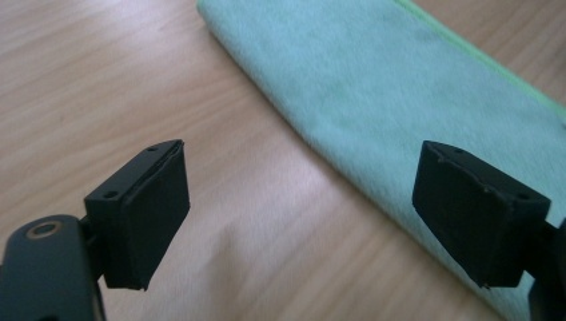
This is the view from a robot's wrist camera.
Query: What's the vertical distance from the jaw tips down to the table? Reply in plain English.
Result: The tips are 3.7 cm up.
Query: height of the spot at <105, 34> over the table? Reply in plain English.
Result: It's 0.0 cm up.
